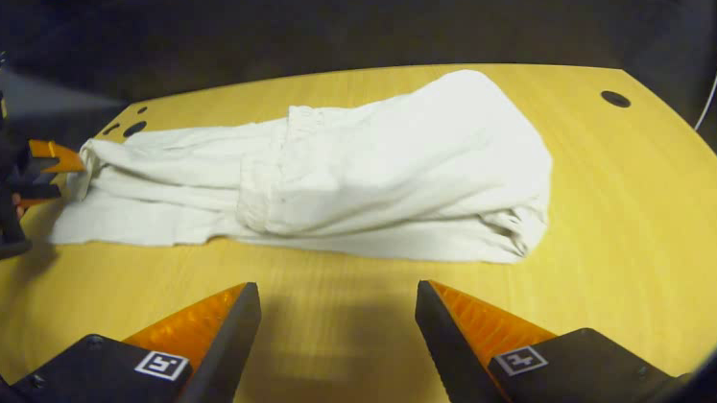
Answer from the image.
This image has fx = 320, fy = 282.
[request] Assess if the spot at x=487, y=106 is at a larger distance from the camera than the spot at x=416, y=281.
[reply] yes
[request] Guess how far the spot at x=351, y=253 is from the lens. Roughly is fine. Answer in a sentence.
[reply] The depth is 26 cm.
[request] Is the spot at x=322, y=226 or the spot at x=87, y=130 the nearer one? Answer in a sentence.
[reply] It's the spot at x=322, y=226.
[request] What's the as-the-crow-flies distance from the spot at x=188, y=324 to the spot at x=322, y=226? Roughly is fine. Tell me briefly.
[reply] Somewhere around 17 cm.
